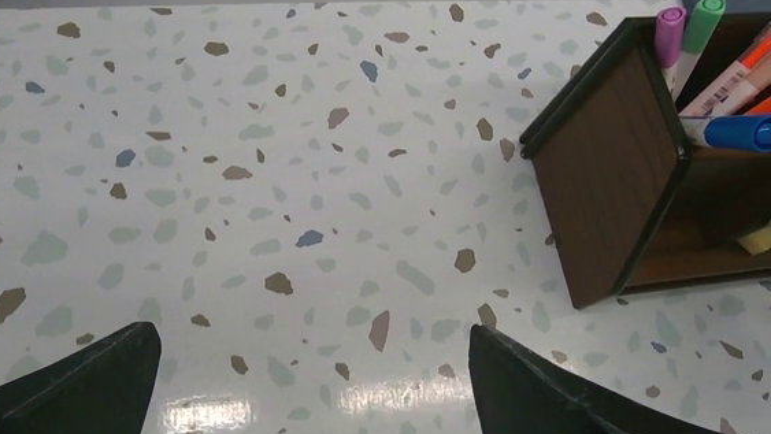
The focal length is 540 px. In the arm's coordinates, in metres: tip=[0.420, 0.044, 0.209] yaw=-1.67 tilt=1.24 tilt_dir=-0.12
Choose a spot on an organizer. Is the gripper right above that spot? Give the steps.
Organizer: at (648, 208)
Going straight down, the gripper lands at: (305, 412)
Offset right in the image ≈ 0.181 m
Offset up in the image ≈ 0.096 m
Image right, in the arm's axes = (cos(yaw), sin(yaw)) = (cos(-1.67), sin(-1.67)) = (-0.099, -0.995)
Image up, in the arm's axes = (-sin(yaw), cos(yaw)) = (0.995, -0.099)
Move = offset right · image right + offset up · image up = 0.181 · (-0.099, -0.995) + 0.096 · (0.995, -0.099) = (0.078, -0.190) m
Goal = tip + move = (0.420, 0.044) + (0.078, -0.190) = (0.498, -0.146) m
Length of the move = √(0.078² + (-0.190)²) = 0.205 m
Lined up (within 0.02 m)? 0.205 ≥ 0.02, so no
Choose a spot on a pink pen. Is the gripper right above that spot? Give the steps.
Pink pen: at (671, 18)
Going straight down, the gripper lands at: (305, 412)
Offset right in the image ≈ 0.175 m
Offset up in the image ≈ 0.172 m
Image right, in the arm's axes = (cos(yaw), sin(yaw)) = (cos(-1.67), sin(-1.67)) = (-0.099, -0.995)
Image up, in the arm's axes = (-sin(yaw), cos(yaw)) = (0.995, -0.099)
Move = offset right · image right + offset up · image up = 0.175 · (-0.099, -0.995) + 0.172 · (0.995, -0.099) = (0.154, -0.191) m
Goal = tip + move = (0.420, 0.044) + (0.154, -0.191) = (0.574, -0.147) m
Length of the move = √(0.154² + (-0.191)²) = 0.245 m
Lined up (within 0.02 m)? 0.245 ≥ 0.02, so no
